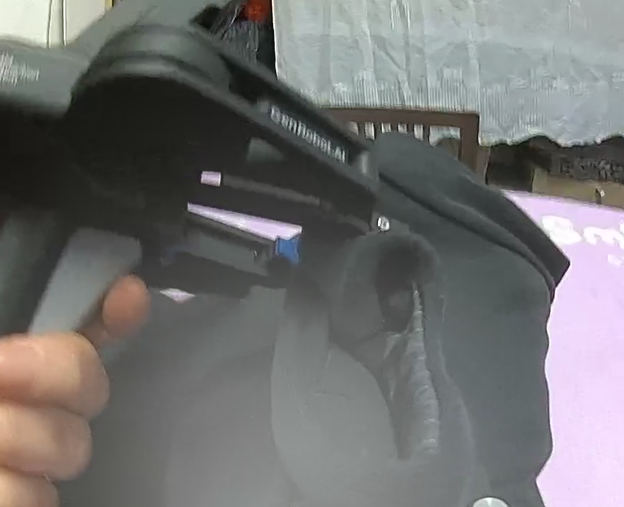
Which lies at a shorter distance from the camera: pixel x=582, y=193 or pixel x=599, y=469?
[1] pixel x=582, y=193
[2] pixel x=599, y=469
[2]
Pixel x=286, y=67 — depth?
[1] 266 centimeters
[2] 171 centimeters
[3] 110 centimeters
[3]
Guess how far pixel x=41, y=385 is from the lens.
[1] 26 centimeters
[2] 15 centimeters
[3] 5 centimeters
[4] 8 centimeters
[4]
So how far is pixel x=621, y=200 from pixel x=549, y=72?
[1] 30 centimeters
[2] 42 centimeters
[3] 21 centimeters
[2]
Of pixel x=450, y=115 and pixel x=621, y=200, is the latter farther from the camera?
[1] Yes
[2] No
[1]
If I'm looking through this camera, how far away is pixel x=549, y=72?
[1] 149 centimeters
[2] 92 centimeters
[2]
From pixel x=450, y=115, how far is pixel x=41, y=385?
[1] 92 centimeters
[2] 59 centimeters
[1]
